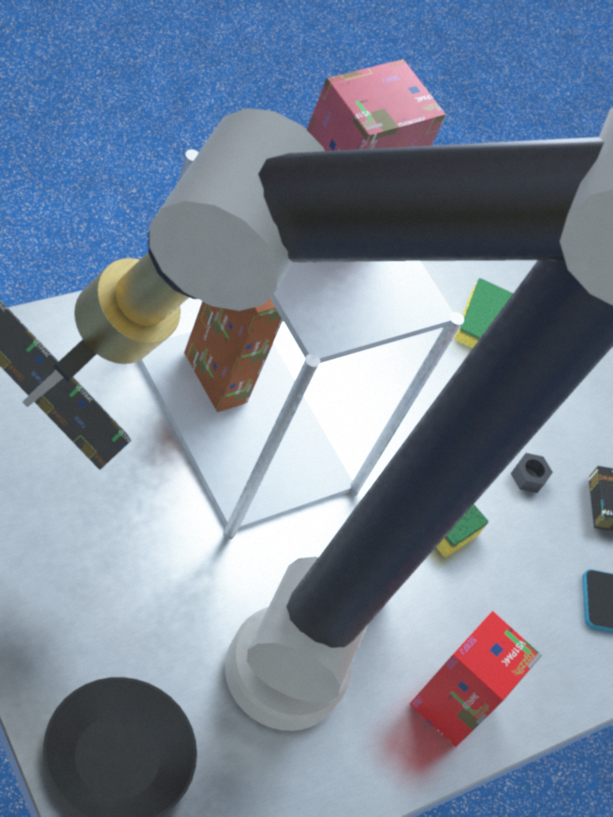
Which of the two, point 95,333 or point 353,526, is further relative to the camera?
point 353,526

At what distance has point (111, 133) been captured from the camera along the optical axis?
270.1 centimetres

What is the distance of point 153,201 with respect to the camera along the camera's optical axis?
8.651 ft

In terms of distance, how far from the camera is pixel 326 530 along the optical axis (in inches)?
59.78

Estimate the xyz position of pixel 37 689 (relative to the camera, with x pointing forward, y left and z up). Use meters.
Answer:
(1.335, 0.255, -0.266)

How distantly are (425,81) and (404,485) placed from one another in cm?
211.8

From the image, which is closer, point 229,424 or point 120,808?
point 120,808

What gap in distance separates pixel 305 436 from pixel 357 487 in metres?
0.084

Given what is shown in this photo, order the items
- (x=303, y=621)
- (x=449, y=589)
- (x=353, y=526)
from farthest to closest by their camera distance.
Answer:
(x=449, y=589) → (x=303, y=621) → (x=353, y=526)

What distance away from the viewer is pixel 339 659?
1279mm

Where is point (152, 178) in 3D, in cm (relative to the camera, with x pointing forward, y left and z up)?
(266.8, 29.0, 43.5)

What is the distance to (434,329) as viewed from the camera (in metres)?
1.296

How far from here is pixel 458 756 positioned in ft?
4.646

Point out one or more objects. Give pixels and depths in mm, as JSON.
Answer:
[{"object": "nut", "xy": [536, 467], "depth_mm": 1633}, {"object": "plate", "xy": [120, 749], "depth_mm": 1321}]

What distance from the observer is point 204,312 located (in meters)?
1.507

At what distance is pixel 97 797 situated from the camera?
128.9 centimetres

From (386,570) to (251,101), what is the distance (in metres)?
1.874

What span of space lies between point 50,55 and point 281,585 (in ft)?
5.711
